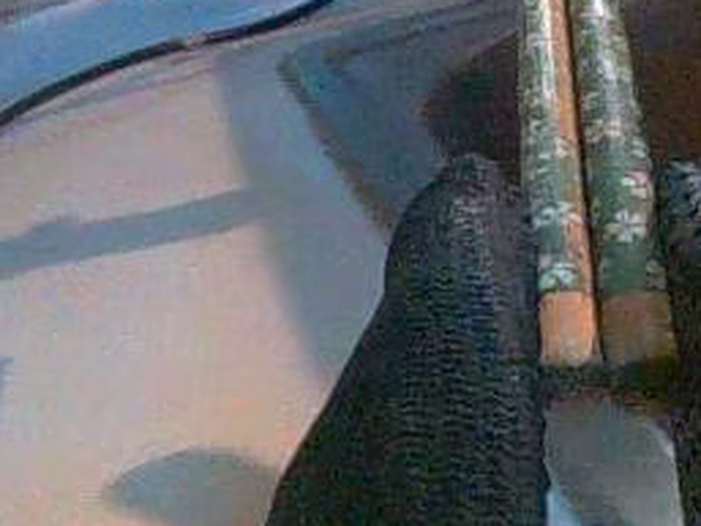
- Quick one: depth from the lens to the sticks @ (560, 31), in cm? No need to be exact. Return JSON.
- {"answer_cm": 13}
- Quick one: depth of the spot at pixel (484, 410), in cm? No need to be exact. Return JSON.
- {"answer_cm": 7}
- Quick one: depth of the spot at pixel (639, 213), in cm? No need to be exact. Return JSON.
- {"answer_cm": 10}
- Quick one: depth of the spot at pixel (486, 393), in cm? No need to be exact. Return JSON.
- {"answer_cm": 7}
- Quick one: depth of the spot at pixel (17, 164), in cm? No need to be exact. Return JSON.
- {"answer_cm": 46}
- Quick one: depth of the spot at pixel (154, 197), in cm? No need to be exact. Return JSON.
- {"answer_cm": 40}
